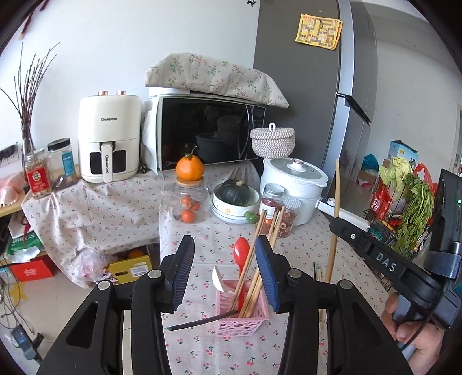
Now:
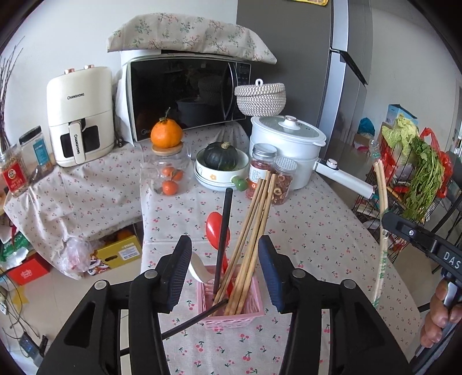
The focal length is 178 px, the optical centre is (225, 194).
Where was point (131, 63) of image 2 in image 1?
[163, 99]
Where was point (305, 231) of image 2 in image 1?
[306, 261]
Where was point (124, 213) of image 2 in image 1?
[140, 233]
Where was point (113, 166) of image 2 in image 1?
[135, 189]
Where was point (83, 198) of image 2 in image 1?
[103, 213]
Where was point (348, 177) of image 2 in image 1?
[346, 213]
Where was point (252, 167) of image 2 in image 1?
[262, 204]
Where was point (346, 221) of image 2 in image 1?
[342, 253]
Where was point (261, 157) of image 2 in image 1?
[271, 195]
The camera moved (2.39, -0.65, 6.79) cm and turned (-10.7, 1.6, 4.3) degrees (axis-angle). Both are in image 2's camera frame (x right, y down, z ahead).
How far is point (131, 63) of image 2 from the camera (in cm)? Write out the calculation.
Same point in image 1: (163, 99)
Lens distortion: too large to triangulate
Estimated depth ≈ 31.7 cm
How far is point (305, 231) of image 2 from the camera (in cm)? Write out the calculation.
Same point in image 1: (306, 261)
Lens distortion: too large to triangulate
Estimated depth ≈ 40.8 cm
